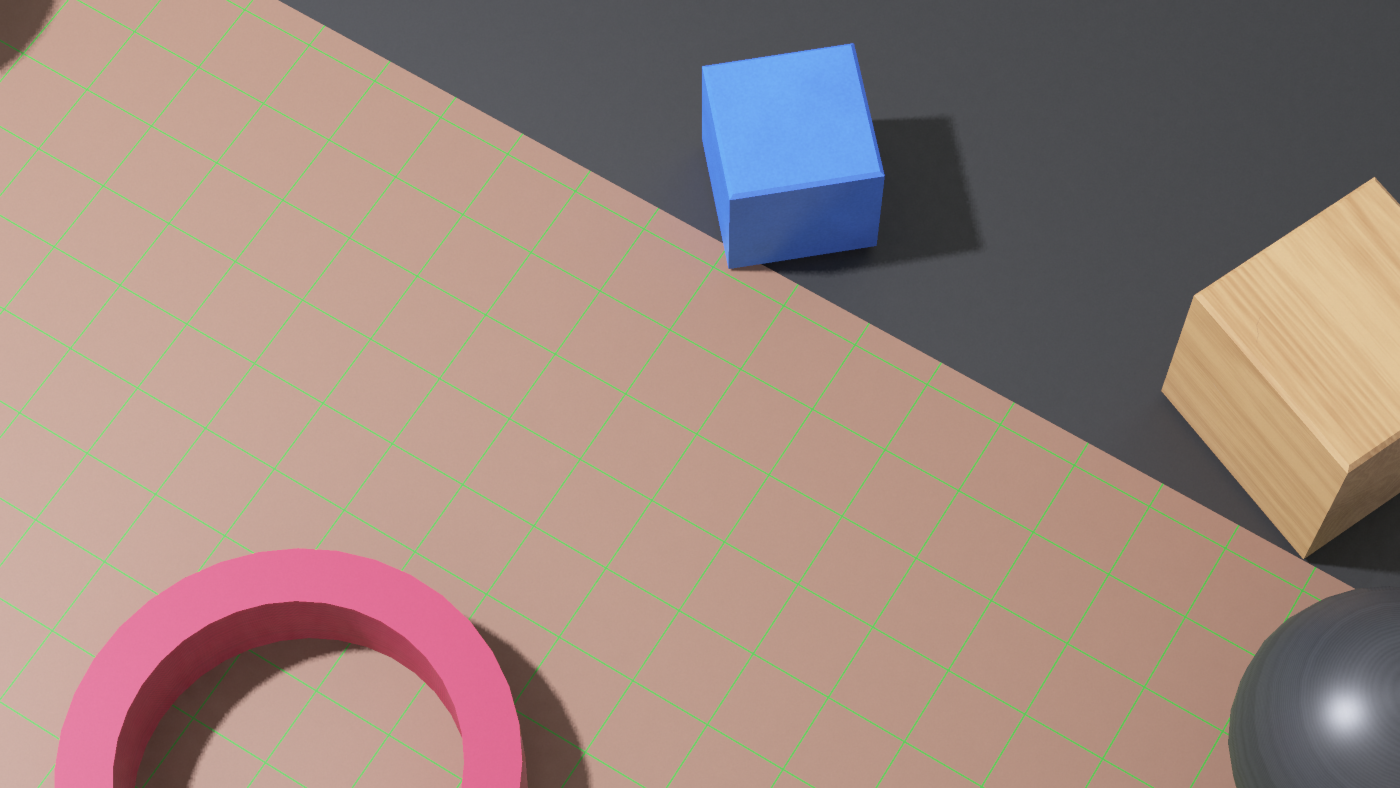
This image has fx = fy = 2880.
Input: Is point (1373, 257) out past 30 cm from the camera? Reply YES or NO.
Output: YES
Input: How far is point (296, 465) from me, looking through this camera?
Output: 68.0 cm
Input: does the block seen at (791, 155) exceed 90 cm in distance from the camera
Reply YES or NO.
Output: NO
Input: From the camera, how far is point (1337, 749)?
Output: 58.7 cm
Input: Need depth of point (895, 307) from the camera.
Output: 69.8 cm
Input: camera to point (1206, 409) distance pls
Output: 66.9 cm
